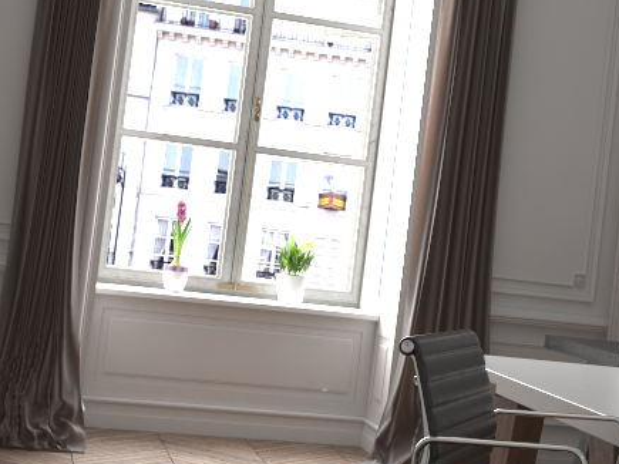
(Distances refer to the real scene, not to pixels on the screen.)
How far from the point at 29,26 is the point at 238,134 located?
4.44ft

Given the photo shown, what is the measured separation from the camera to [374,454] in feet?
20.0

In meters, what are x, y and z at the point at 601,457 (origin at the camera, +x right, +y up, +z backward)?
(0.90, -0.69, -3.88)

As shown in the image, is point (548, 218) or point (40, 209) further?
point (548, 218)

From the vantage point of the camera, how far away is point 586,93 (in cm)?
646

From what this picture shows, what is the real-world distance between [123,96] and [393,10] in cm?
156

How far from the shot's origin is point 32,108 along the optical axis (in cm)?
575

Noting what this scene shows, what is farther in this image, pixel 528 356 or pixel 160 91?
pixel 160 91

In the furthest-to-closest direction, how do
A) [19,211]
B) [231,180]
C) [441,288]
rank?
[231,180], [441,288], [19,211]

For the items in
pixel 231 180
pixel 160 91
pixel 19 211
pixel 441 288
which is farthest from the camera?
pixel 160 91

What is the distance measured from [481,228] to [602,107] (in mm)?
942

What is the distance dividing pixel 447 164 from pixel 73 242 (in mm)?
1834

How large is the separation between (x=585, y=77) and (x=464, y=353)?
3946 mm

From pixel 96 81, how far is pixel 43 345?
4.00 feet

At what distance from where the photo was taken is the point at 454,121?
6.16 meters

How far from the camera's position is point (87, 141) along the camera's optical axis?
5788 millimetres

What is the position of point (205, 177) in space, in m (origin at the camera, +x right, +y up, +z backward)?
(-0.79, 0.42, -9.61)

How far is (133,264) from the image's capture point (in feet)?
31.2

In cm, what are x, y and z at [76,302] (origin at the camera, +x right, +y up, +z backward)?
(-106, -32, -581)

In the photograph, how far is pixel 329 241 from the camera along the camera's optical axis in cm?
975

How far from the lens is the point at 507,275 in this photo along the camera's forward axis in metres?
6.39

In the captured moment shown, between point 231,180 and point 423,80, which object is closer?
point 423,80

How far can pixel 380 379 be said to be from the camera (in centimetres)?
642
